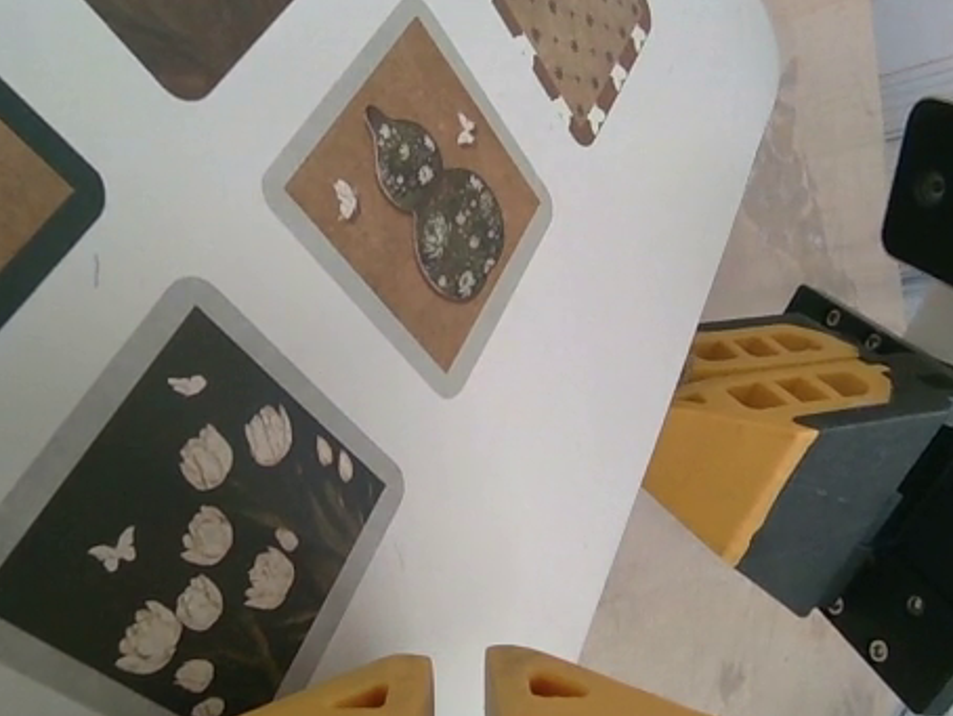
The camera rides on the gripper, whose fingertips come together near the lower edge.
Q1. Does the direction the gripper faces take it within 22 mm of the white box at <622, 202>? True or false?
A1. False.

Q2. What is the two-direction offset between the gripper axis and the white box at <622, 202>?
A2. The gripper should go 29 mm to the right and 38 mm up.

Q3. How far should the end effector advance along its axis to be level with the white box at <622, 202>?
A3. About 72 mm along the axis.

